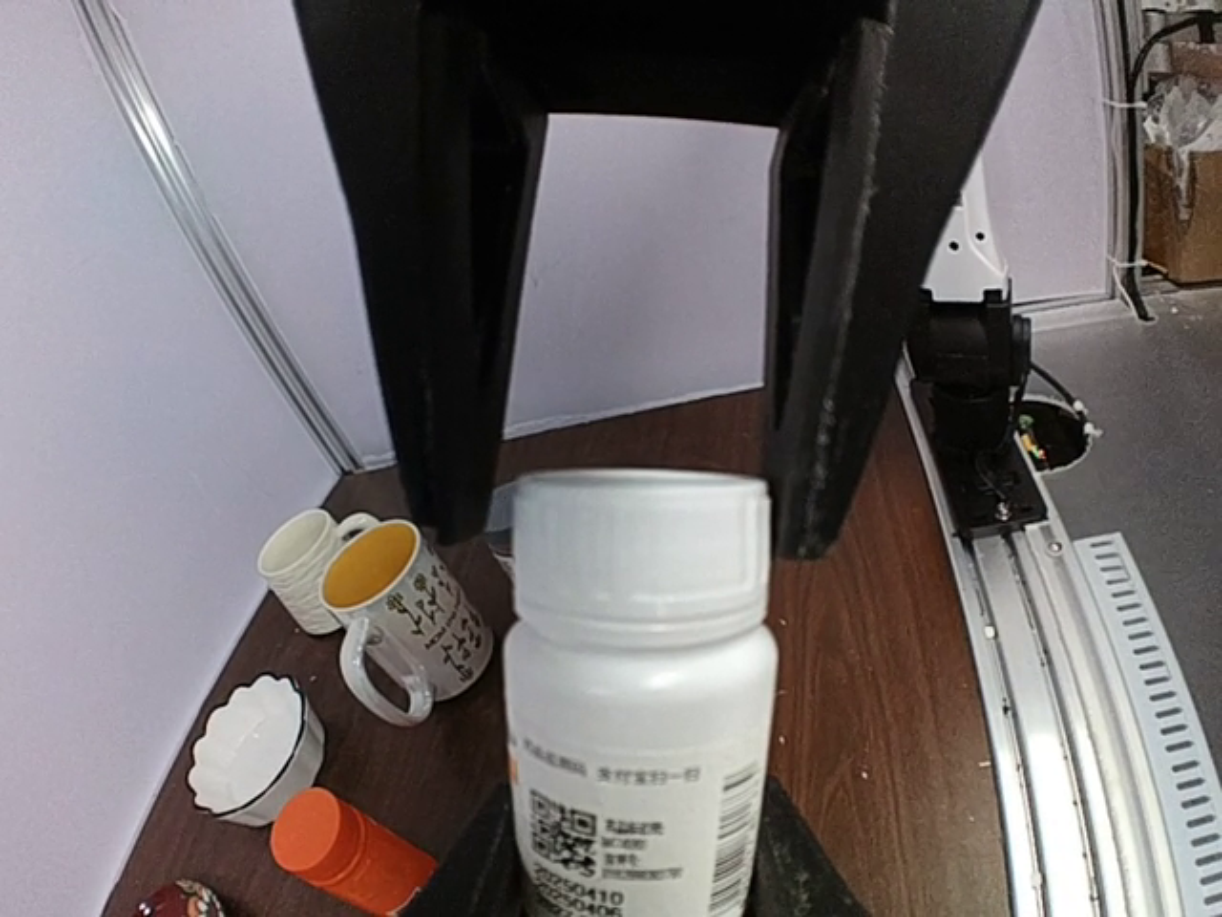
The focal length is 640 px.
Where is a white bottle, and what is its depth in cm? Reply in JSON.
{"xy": [642, 648], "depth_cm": 6.0}
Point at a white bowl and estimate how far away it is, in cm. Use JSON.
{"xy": [256, 755], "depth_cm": 45.5}
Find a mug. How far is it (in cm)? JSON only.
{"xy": [405, 610], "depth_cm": 40.2}
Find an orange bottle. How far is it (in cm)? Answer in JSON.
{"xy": [325, 839], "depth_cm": 26.8}
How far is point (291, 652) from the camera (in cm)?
56.6
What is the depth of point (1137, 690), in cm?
27.5
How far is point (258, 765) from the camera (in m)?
0.448
